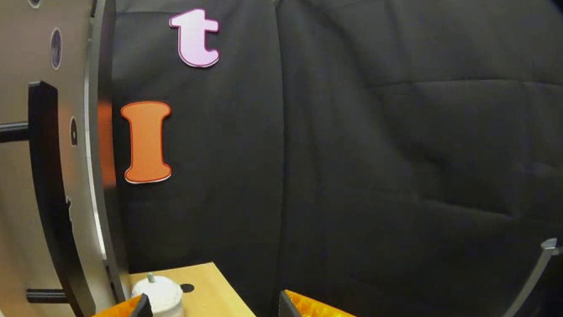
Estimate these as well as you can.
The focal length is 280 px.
Of the surface at column 276, row 64 and the surface at column 386, row 313, the lower depth value goes to the surface at column 386, row 313.
How much farther the surface at column 197, row 242 is than the surface at column 402, row 292 from the camera: 0.318 m.
The estimated depth of the surface at column 280, row 166 from the camera is 1.200 m.
The surface at column 311, row 203 sits 1.106 m from the camera.
The distance between the lens and the surface at column 297, row 182 is 1.175 m.
